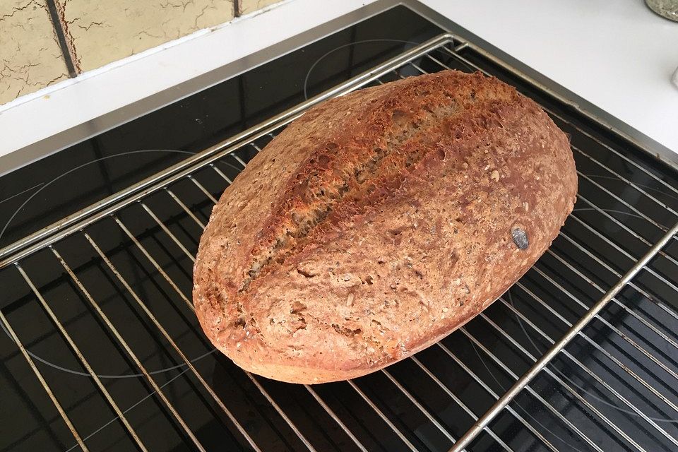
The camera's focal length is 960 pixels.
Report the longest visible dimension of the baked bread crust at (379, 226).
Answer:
0.260 m
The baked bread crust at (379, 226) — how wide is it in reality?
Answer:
0.168 m
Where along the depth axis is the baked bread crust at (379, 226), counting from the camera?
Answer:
0.600 m
